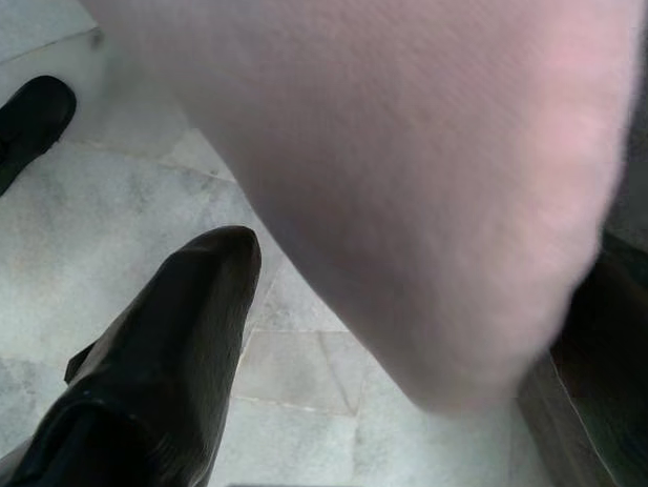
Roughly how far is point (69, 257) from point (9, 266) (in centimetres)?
8.0

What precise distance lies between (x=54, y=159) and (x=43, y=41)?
0.505 ft

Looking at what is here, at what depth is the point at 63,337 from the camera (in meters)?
0.60

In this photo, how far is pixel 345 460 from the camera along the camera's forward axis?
670 mm

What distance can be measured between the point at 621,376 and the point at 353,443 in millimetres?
672

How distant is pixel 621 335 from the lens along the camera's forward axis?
0.07m

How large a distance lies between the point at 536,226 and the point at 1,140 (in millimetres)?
639

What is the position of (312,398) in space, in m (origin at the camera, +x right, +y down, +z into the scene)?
(-0.018, 0.235, 0.650)

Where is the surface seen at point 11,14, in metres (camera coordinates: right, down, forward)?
(-0.410, -0.300, 0.558)

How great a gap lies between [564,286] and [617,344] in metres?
0.01

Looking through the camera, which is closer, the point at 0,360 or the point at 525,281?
the point at 525,281

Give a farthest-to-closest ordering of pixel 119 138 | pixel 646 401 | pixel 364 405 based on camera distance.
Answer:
pixel 364 405
pixel 119 138
pixel 646 401

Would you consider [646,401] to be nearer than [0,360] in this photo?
Yes

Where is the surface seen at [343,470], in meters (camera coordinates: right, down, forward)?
(0.032, 0.358, 0.671)

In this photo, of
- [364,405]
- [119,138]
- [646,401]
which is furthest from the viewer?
[364,405]

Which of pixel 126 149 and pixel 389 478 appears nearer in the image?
pixel 126 149

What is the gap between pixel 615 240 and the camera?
0.232 ft

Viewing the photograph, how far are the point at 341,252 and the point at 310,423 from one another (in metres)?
0.64

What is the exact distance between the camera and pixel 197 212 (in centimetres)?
60.3

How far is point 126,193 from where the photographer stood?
22.96 inches

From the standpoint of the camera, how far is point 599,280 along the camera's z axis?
67mm

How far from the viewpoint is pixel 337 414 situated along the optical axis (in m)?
0.66

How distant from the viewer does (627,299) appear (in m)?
0.06
